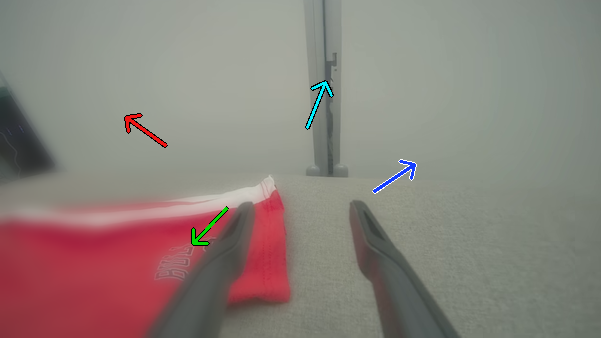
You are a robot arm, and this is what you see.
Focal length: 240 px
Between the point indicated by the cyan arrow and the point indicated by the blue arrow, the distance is 29.4 cm.
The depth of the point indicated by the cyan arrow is 55.4 cm.
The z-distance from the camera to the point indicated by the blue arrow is 58.7 cm.
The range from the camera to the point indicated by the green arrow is 20.6 cm.
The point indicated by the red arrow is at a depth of 69.5 cm.
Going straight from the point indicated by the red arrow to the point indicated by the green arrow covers 68.0 cm.
